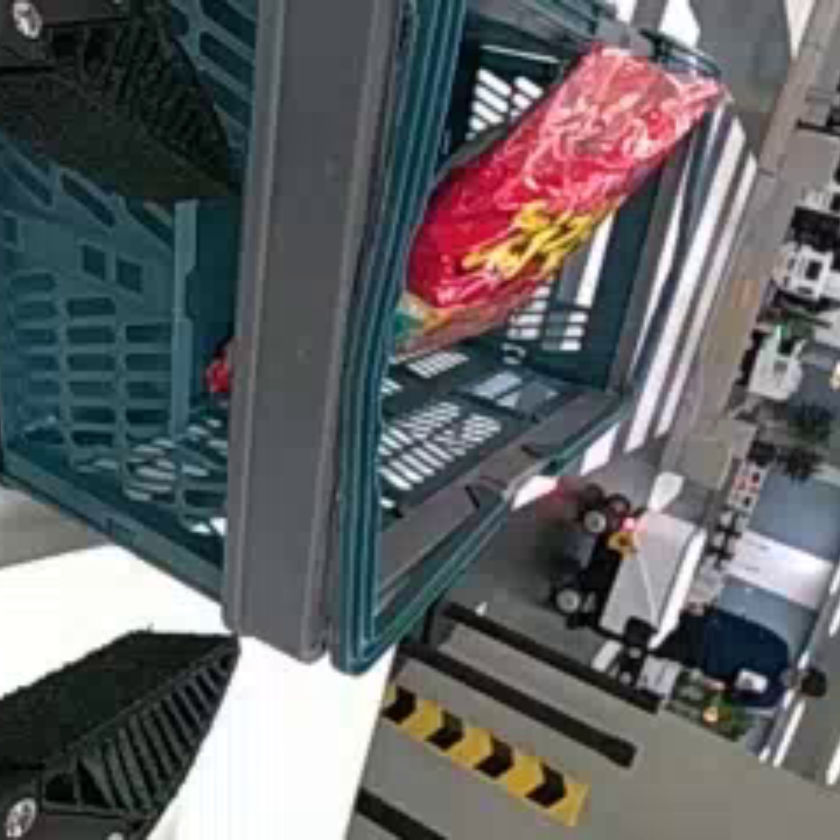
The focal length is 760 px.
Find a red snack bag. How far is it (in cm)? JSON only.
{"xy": [523, 201], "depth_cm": 29.3}
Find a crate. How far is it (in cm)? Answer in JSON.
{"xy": [103, 271], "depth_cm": 22.6}
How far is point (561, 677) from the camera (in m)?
3.080
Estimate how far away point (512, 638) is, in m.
2.865
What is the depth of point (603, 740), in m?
2.316
